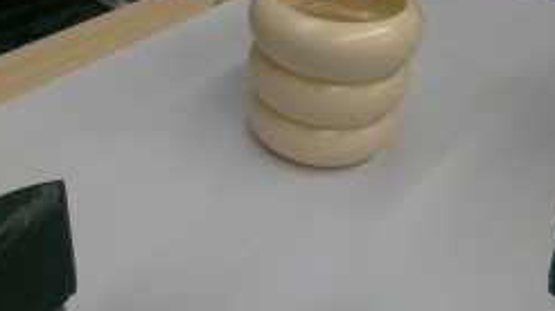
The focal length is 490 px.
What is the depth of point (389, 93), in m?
0.289
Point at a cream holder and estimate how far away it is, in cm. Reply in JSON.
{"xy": [337, 30], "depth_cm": 25.7}
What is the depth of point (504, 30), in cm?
47.9
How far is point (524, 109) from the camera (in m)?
0.384
